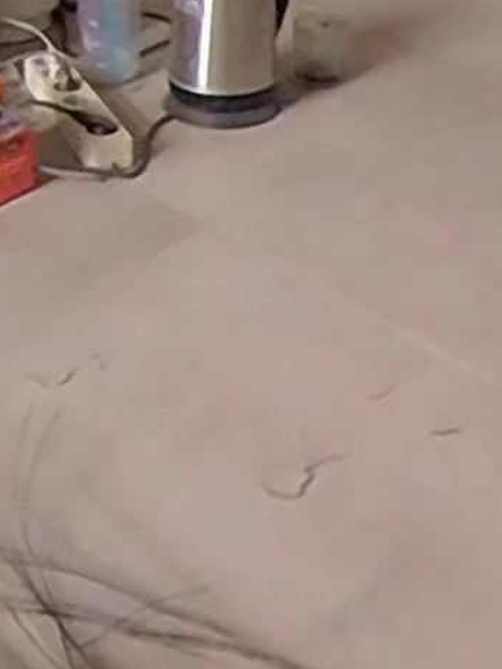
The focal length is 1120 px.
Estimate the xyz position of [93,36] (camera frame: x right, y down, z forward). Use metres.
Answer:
(-0.204, -0.386, 1.429)

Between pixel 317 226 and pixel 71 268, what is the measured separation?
26.8 centimetres

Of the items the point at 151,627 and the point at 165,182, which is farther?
the point at 165,182

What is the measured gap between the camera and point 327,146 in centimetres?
134.4

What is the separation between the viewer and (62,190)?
125.3cm

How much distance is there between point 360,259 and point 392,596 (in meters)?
0.427

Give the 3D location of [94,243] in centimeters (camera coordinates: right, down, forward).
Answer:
(-16.8, -9.8, 119.3)

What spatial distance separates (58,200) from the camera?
1249mm

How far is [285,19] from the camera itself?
1426 mm

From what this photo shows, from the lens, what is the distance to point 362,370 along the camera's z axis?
1.030 metres

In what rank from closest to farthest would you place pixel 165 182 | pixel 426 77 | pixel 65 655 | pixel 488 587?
pixel 65 655, pixel 488 587, pixel 165 182, pixel 426 77

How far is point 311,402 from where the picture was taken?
989 mm

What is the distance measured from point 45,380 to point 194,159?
0.420 meters

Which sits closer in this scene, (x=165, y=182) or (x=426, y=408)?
(x=426, y=408)

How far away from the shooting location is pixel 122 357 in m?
1.022

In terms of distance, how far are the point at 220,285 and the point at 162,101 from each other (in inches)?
16.55

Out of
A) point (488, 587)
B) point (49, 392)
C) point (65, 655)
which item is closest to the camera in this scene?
point (65, 655)

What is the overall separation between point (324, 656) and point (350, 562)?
0.089 metres

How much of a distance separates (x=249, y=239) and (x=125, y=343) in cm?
22.2

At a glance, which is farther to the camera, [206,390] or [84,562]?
[206,390]

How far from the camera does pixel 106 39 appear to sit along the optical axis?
1.454m

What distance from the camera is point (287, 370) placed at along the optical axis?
1021 millimetres

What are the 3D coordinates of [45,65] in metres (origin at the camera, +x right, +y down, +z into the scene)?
(-0.257, -0.337, 1.377)
